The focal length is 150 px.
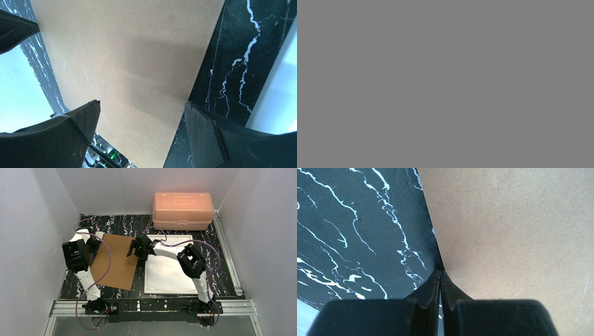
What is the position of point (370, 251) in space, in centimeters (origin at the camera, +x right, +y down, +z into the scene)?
(-6.3, -0.2, 13.2)

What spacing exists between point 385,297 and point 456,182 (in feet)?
0.486

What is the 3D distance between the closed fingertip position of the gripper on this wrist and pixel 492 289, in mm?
61

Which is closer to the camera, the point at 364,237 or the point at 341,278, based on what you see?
the point at 364,237

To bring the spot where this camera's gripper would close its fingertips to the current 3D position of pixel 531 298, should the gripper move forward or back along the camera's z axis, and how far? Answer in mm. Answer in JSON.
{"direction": "forward", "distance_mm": 21}

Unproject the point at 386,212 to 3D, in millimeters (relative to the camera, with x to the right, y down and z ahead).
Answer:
(-40, -29, 107)

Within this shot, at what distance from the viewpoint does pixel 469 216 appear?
4.26 inches

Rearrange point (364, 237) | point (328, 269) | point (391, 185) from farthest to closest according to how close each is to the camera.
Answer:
point (328, 269), point (364, 237), point (391, 185)

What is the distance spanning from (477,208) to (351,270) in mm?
132

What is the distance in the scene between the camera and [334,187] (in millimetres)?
96

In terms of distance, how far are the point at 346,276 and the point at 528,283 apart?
187 mm

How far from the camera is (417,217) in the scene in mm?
110

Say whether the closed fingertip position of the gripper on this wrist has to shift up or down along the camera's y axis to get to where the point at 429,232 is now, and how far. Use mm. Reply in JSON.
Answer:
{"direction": "up", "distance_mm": 34}

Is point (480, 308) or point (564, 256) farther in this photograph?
point (564, 256)

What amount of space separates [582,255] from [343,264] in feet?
0.707

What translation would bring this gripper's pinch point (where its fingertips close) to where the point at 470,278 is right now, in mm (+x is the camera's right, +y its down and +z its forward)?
(30, 8, 2)

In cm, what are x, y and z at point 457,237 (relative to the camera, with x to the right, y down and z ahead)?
(1.1, -1.2, 12.1)

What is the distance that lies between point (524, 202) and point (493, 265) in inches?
2.37

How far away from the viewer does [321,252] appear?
13.4cm

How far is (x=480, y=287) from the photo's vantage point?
0.160 metres

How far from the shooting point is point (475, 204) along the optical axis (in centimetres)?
10.3

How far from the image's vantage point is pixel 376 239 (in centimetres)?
12.3

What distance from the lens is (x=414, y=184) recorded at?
0.095 m

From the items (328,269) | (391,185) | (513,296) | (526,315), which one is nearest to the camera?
(526,315)

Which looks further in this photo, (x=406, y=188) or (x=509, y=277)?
(x=509, y=277)

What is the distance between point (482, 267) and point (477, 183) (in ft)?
0.245

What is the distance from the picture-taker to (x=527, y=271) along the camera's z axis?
0.470 feet
